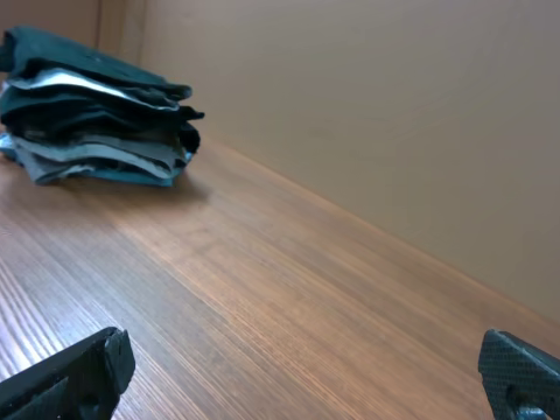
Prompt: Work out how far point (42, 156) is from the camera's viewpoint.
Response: 20.1 inches

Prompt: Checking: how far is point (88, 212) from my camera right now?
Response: 18.9 inches

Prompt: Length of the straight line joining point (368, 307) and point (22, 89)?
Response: 18.7 inches

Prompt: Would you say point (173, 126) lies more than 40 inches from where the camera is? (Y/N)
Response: N

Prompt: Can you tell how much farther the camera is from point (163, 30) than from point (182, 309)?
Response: 22.1 inches

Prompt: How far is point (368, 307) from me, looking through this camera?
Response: 17.5 inches

